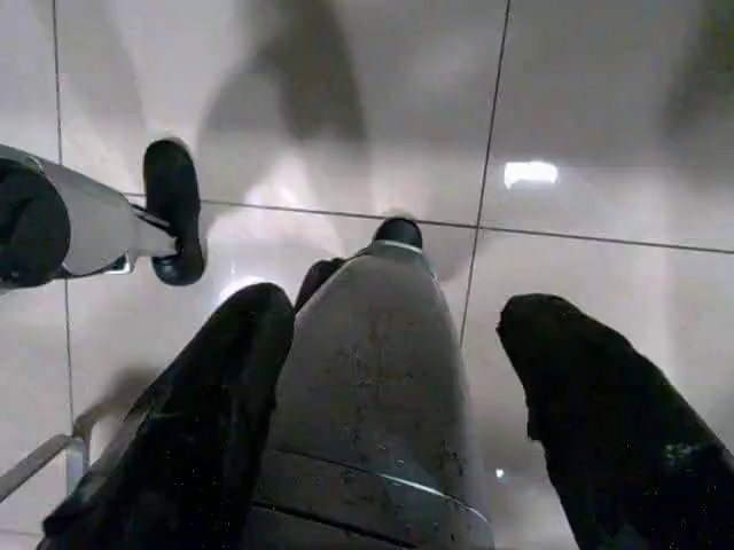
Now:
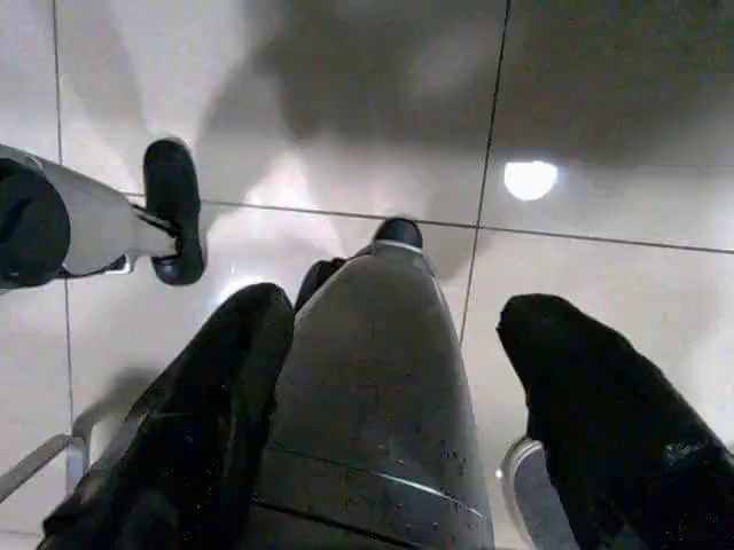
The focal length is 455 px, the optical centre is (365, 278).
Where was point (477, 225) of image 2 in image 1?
[477, 225]
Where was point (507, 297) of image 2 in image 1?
[507, 297]
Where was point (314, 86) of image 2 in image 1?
[315, 86]
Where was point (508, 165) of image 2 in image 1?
[508, 165]
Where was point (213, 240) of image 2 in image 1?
[214, 239]
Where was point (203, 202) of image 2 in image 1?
[203, 202]
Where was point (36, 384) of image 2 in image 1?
[35, 384]
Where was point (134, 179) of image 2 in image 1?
[134, 179]
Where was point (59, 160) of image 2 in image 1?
[59, 161]
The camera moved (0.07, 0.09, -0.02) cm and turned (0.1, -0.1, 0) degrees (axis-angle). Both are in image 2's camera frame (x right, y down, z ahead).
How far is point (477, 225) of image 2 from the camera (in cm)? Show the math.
In image 1: (477, 225)
Lens distortion: small
With the camera's turn undone = (477, 225) rotated by (-0.1, 0.1, 0) degrees = (478, 226)
Shift in x = 478 - 477 = 1 px, too small to triangulate
Estimated depth ≈ 44.9 cm
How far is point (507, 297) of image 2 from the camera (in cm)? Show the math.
In image 1: (507, 297)
Lens distortion: small
With the camera's turn undone = (507, 297) rotated by (-0.1, 0.1, 0) degrees = (508, 298)
Shift in x = 508 - 507 = 1 px, too small to triangulate
Estimated depth ≈ 46.6 cm
